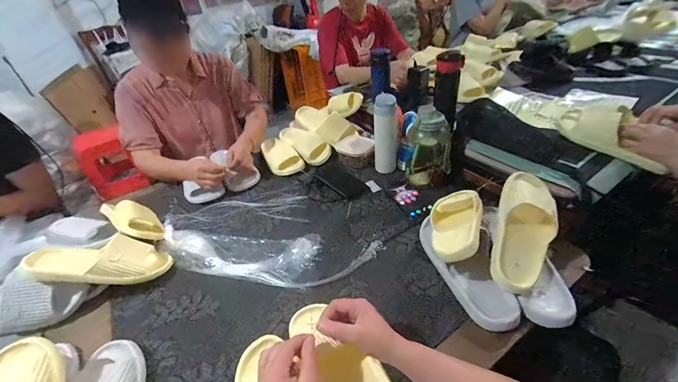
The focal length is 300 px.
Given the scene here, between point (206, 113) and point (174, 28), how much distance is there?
0.928 ft

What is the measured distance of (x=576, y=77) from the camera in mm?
1006

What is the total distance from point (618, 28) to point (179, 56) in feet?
5.41

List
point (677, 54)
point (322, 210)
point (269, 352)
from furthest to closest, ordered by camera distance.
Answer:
point (677, 54)
point (322, 210)
point (269, 352)

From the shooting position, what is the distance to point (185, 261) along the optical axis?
2.280 feet

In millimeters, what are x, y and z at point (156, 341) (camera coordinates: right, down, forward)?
(-336, 278, 555)

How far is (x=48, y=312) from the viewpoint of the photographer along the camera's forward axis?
592 mm

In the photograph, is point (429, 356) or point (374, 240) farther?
point (374, 240)

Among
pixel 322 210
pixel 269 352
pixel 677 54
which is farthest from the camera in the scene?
pixel 677 54

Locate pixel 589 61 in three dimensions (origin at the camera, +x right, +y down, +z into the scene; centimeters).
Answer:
(85.3, -43.9, 102.2)

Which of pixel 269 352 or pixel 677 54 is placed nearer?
pixel 269 352

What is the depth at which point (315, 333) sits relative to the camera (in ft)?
1.43

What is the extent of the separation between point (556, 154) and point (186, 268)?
881mm

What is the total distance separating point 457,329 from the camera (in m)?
0.52

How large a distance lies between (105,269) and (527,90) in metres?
1.27

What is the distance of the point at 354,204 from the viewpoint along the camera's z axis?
2.660 feet

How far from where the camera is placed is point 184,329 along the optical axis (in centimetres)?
57.3

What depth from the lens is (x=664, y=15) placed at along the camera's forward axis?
44.24 inches

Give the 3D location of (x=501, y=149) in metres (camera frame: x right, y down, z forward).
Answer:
(0.397, -0.101, 0.732)

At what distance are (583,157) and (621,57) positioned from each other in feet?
2.38

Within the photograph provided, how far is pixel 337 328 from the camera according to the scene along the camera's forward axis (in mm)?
427

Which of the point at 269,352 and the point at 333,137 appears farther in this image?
the point at 333,137

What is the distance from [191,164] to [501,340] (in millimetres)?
846
